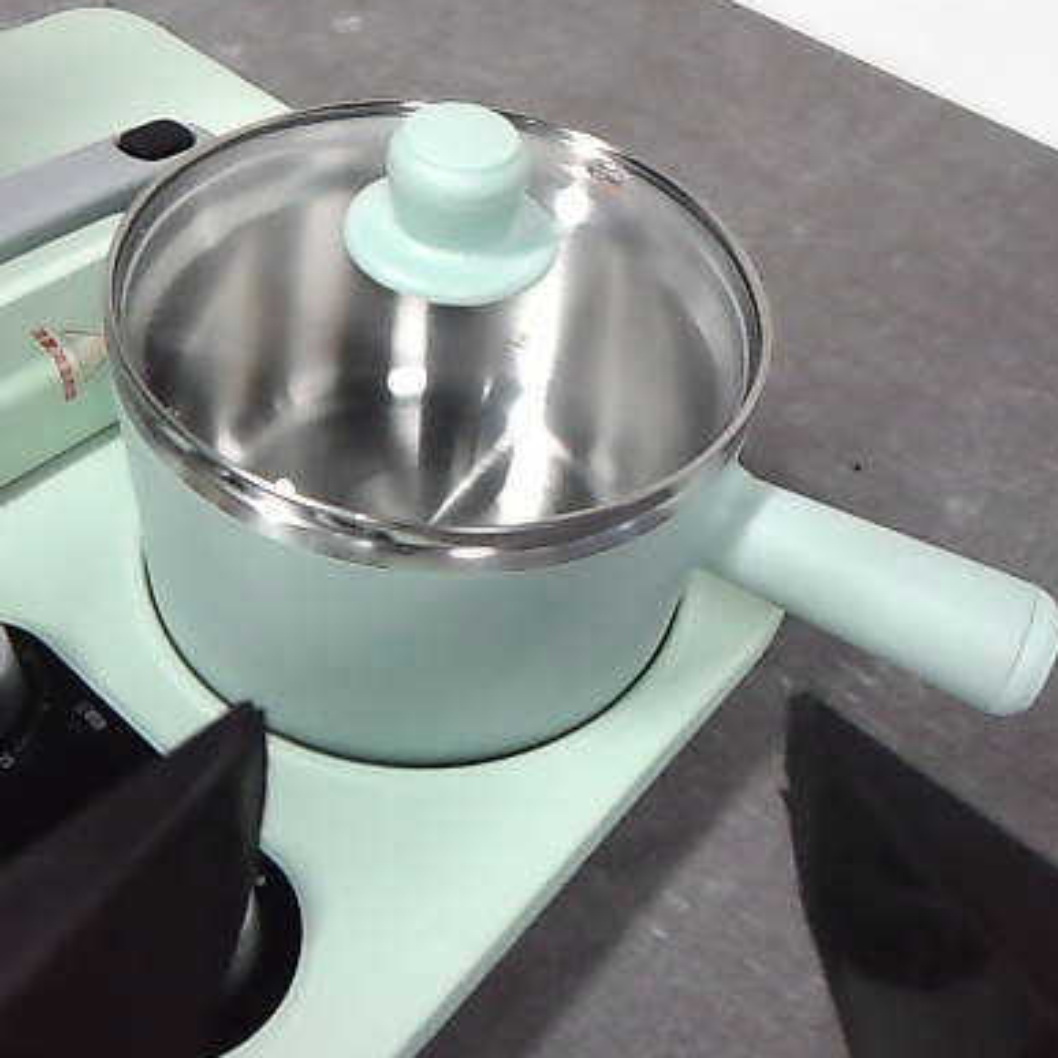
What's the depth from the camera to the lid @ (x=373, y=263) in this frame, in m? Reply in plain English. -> From the lens, the lid @ (x=373, y=263) is about 0.274 metres away.
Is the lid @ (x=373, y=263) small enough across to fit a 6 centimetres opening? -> Nope
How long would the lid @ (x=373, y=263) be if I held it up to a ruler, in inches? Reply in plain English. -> The overall length of the lid @ (x=373, y=263) works out to 6.0 inches.
